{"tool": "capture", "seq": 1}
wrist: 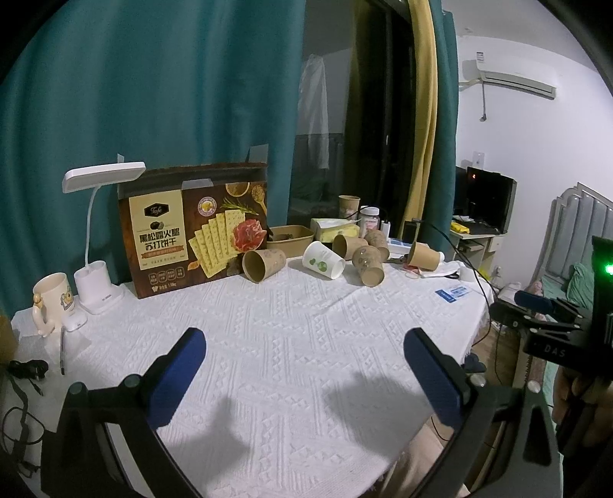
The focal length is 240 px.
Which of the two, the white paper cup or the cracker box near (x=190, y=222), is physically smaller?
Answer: the white paper cup
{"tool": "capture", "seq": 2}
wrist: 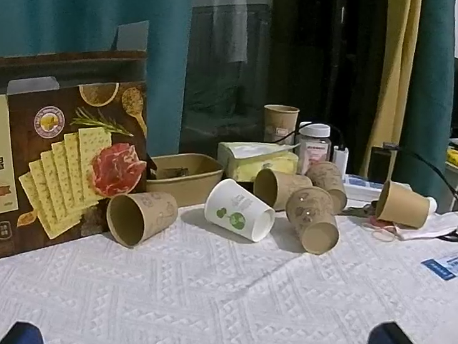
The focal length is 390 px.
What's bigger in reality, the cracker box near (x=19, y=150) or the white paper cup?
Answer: the cracker box
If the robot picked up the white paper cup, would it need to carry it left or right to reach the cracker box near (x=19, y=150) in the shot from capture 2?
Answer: left
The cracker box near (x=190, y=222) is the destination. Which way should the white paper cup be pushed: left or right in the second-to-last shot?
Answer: left
